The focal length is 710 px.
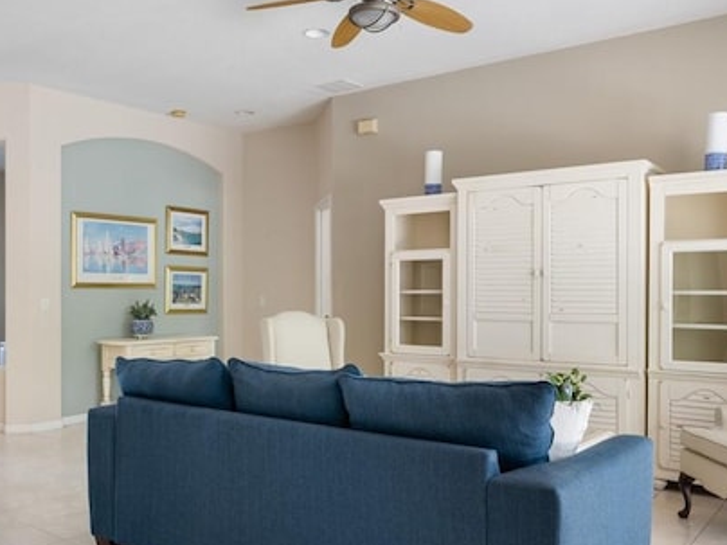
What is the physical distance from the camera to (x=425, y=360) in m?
5.19

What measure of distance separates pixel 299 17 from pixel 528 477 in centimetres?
343

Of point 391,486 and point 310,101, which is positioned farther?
point 310,101

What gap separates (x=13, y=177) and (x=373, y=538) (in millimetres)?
4914

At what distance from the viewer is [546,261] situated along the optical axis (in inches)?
183

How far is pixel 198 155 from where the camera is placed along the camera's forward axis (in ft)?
23.9

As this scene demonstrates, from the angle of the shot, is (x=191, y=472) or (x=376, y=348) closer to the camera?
(x=191, y=472)

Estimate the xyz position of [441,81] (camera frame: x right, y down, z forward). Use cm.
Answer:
(61, -151, 578)

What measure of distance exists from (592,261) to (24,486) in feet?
12.3

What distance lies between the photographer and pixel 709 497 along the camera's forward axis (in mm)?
4250

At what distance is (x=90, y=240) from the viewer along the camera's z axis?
634 cm

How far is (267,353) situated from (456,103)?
98.6 inches

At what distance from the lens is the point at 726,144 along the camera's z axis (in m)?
4.30

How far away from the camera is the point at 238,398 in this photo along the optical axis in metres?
2.69

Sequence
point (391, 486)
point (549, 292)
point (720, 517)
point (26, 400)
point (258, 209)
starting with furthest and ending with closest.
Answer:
point (258, 209), point (26, 400), point (549, 292), point (720, 517), point (391, 486)

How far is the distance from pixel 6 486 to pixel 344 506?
2.84 metres

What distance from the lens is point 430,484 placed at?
212cm

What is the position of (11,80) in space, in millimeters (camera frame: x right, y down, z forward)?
(-2863, -1564, 5707)

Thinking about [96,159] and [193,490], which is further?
[96,159]

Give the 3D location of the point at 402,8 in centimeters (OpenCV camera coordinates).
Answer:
(18, -128, 355)

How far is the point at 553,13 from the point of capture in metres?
4.55

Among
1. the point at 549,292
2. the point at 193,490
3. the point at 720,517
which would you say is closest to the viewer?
the point at 193,490

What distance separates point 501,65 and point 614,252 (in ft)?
6.04
